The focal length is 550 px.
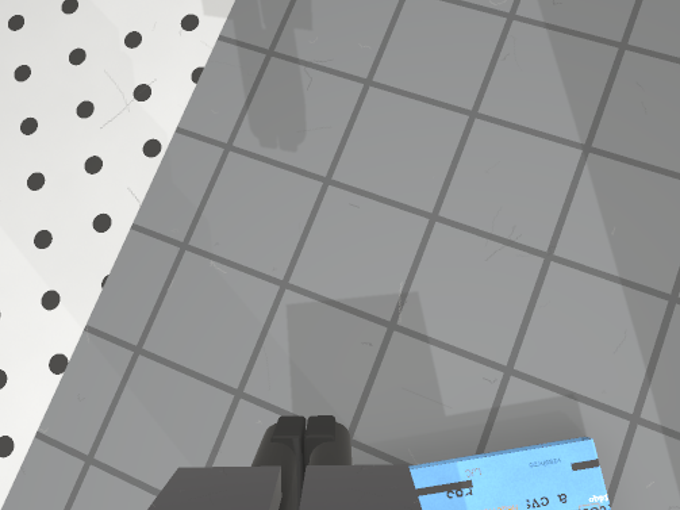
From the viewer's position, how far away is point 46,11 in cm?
30.2

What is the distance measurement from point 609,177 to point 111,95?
0.244m

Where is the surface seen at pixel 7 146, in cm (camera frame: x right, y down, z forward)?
(-17.1, -5.5, 28.7)

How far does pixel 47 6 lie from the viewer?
30.3 centimetres

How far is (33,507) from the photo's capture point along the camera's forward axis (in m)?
0.242

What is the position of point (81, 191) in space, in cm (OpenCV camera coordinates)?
(-12.8, -3.1, 27.5)

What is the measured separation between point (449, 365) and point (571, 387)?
50 mm

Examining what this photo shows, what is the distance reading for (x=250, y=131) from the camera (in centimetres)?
26.9

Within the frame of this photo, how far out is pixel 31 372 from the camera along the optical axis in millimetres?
257

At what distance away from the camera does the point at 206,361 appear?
246mm

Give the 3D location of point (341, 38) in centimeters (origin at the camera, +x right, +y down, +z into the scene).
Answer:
(0.1, -10.6, 27.3)

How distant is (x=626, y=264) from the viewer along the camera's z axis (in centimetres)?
23.0

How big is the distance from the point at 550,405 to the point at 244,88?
0.204 m

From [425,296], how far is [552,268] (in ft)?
0.183

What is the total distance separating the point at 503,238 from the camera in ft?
0.786

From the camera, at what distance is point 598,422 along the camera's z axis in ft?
0.712
